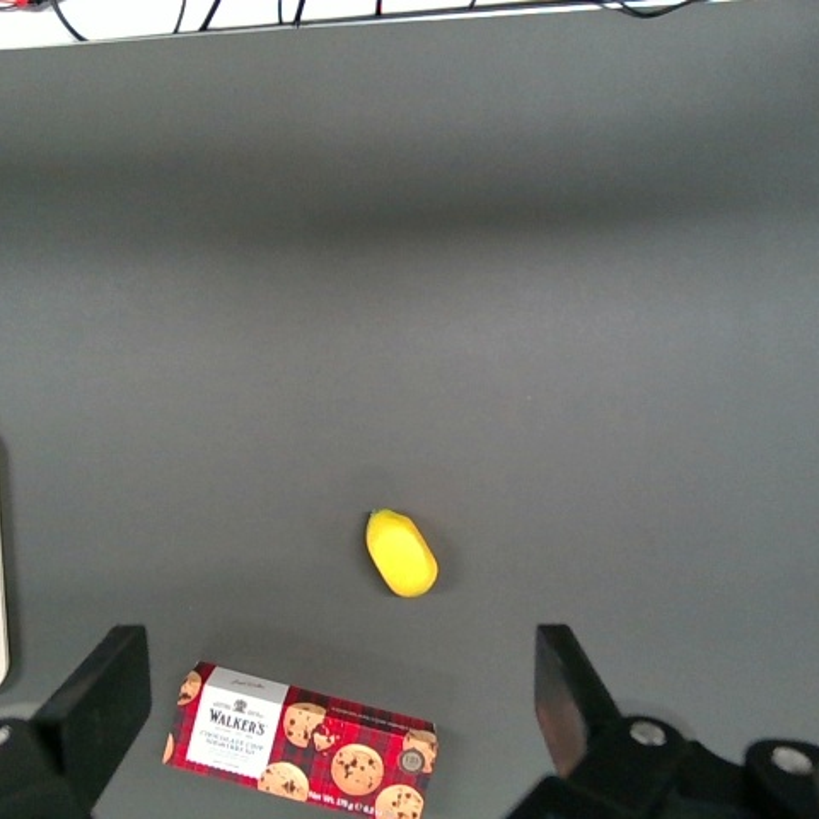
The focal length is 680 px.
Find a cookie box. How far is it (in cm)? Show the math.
Location: (294, 743)
Endpoints: (178, 712), (428, 779)
Apparent size = sqrt((428 - 178)^2 + (779 - 712)^2) = 259 px
True size ≈ 21.5 cm
Depth = focal length * true size / apparent size = 680 * 21.5 / 259 = 56.4 cm
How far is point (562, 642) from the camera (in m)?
0.129
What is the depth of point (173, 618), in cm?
62.5
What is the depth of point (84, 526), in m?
0.630
